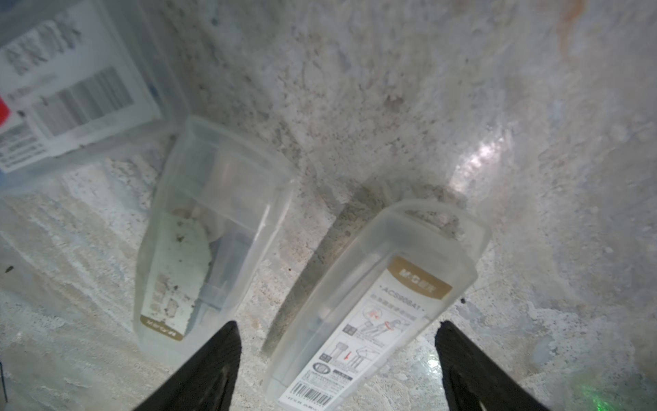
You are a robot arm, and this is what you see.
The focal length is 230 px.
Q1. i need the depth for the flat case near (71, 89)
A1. roughly 0.070 m

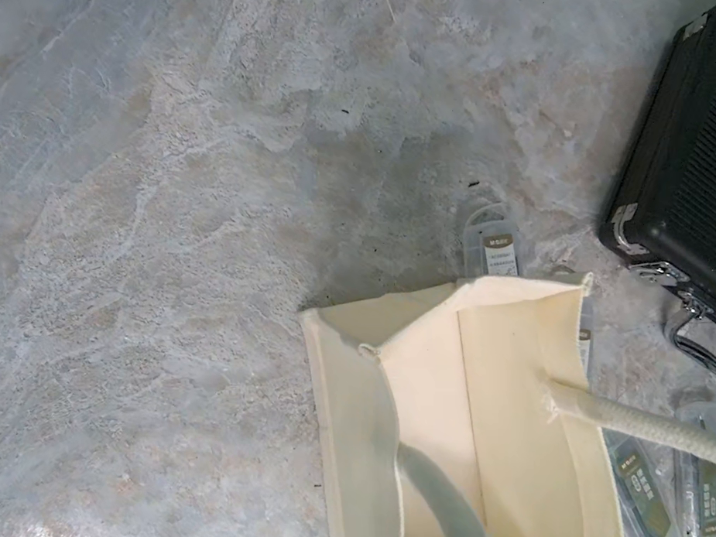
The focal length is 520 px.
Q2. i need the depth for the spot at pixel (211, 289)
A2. roughly 0.360 m

